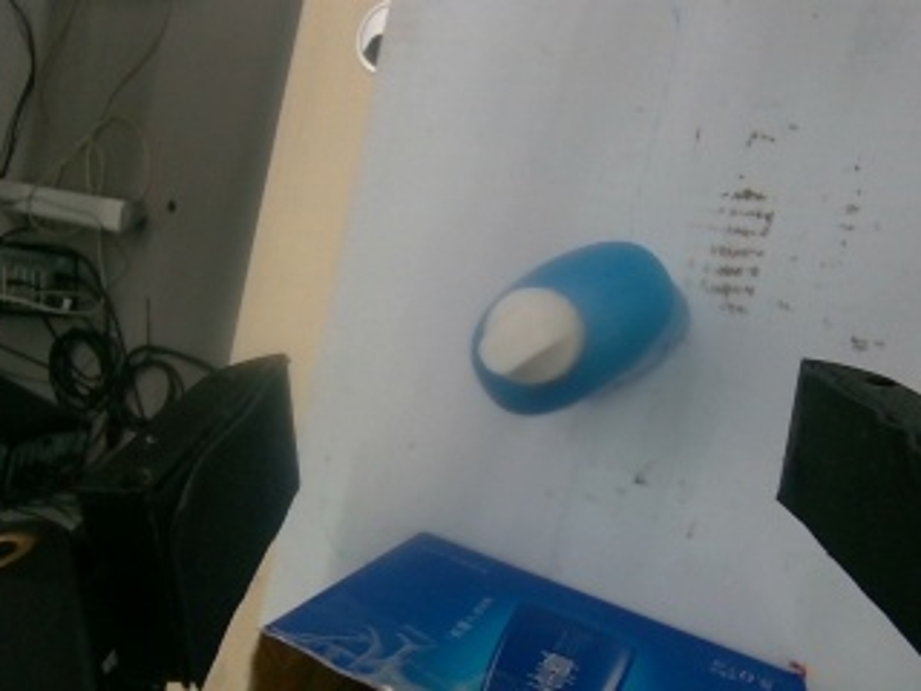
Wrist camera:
Prompt: How wide must the gripper open to fit around the white cap @ [528, 332]? No need to be exact. Say it as you would aloud.
Response: Three centimetres.

